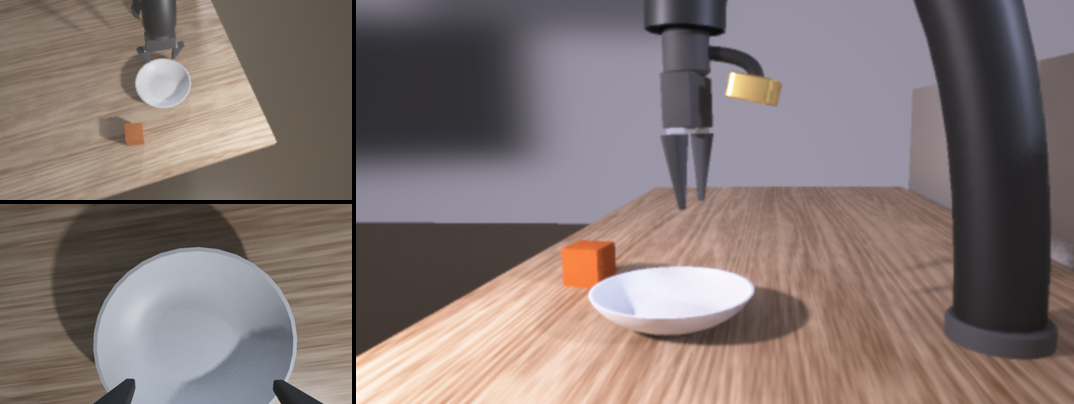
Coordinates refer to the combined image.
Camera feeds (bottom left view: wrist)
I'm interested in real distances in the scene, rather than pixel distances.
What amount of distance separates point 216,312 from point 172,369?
0.228 ft

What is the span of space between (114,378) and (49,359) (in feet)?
0.240

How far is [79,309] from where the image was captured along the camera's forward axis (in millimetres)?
219

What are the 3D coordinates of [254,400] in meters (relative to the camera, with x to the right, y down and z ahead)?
(0.070, 0.085, 0.211)

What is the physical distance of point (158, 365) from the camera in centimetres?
22.6

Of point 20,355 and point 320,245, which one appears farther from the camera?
point 20,355

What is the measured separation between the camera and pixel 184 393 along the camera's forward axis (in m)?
0.228

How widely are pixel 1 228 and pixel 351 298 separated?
0.315 m

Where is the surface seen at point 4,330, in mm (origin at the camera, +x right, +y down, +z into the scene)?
(-161, 25, 224)

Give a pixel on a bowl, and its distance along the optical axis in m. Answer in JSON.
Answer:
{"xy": [196, 330], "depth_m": 0.219}

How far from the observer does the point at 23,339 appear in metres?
0.226

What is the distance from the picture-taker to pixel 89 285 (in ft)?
0.704

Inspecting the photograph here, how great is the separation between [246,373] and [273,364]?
0.026 m

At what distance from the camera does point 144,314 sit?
0.701 ft

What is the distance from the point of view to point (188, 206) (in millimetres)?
200

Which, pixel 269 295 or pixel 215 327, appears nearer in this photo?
pixel 269 295

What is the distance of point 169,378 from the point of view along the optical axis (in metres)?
0.229
